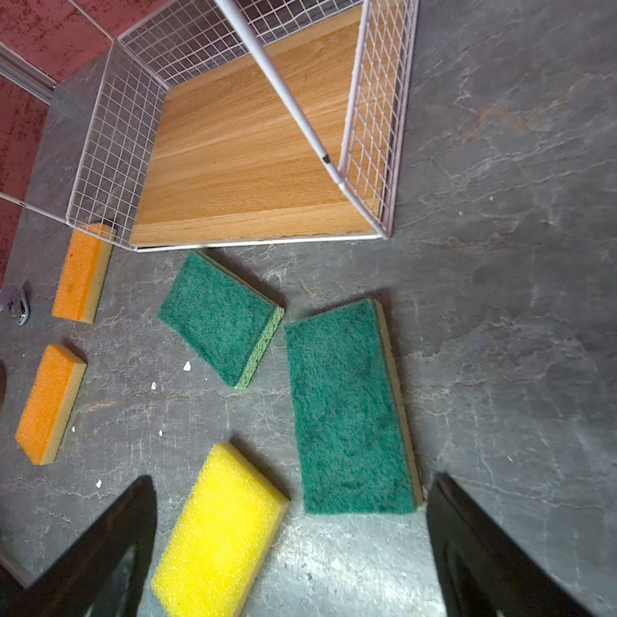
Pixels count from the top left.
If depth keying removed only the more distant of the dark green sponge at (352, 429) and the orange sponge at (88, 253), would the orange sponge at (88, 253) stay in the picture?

No

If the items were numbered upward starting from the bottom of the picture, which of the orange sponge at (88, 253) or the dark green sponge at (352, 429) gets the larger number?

The orange sponge

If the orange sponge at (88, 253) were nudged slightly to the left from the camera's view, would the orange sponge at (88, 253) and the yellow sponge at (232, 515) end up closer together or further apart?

Further apart

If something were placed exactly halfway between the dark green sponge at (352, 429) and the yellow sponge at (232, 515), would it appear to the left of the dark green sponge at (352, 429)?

Yes

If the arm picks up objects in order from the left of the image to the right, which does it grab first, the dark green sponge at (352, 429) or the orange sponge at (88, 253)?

The orange sponge

